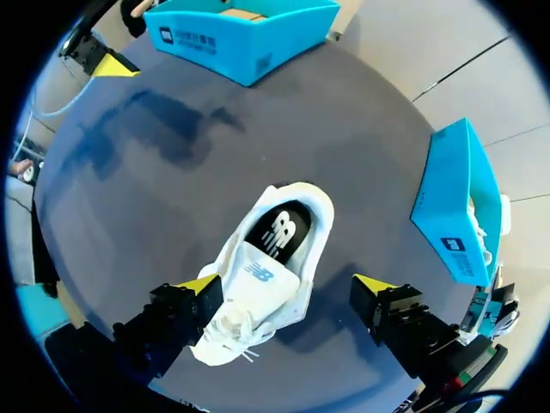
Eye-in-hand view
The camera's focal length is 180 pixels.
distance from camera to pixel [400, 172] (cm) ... 31.9
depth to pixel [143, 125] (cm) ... 22.7
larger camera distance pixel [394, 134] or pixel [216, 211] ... pixel [394, 134]
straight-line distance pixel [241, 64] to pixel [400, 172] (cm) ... 36.4
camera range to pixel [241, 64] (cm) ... 21.6
